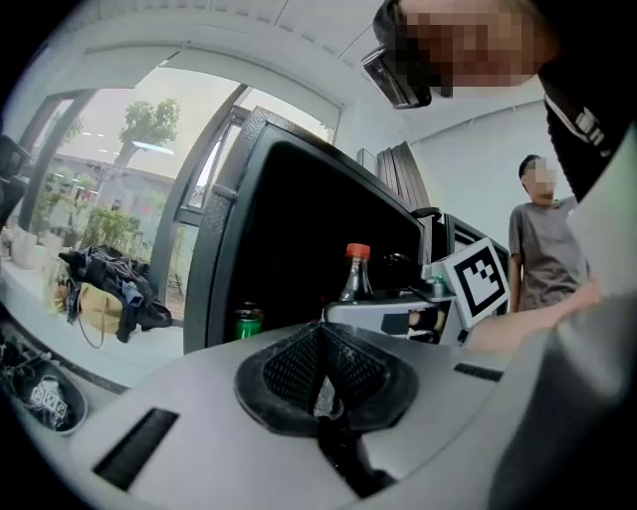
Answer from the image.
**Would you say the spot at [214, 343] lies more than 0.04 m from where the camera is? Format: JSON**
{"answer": true}

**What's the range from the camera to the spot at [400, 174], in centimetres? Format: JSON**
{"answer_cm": 77.1}

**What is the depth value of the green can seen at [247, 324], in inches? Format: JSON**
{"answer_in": 8.8}

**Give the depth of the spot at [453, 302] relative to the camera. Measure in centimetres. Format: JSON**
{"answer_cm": 9.9}

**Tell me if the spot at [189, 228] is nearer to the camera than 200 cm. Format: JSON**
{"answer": true}

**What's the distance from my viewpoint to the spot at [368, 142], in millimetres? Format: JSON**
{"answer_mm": 1089}

